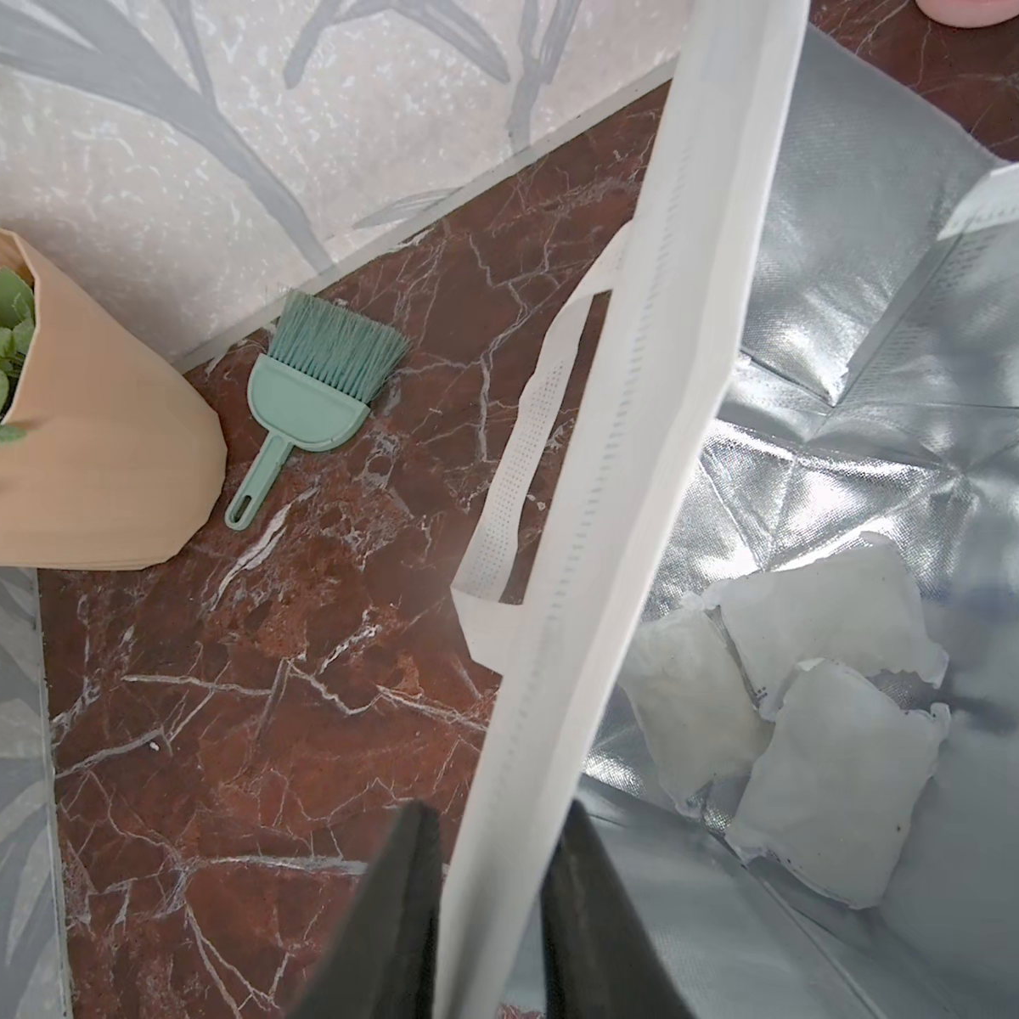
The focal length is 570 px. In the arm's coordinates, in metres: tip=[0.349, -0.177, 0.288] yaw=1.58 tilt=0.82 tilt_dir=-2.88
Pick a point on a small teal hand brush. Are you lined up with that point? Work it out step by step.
Small teal hand brush: pixel (306, 400)
Where the gripper would land, going straight down: (488, 828)
Error right in the image ≈ -0.227 m
Error up in the image ≈ 0.243 m
Image right, in the arm's axes = (cos(yaw), sin(yaw)) = (cos(1.58), sin(1.58)) = (-0.009, 1.000)
Image up, in the arm's axes = (-sin(yaw), cos(yaw)) = (-1.000, -0.009)
Move = error right · image right + error up · image up = -0.227 · (-0.009, 1.000) + 0.243 · (-1.000, -0.009) = (-0.241, -0.229) m
Goal = tip + move = (0.349, -0.177) + (-0.241, -0.229) = (0.108, -0.406) m
Length of the move = √((-0.241)² + (-0.229)²) = 0.332 m
Lined up (within 0.02 m)? 0.332 ≥ 0.02, so no
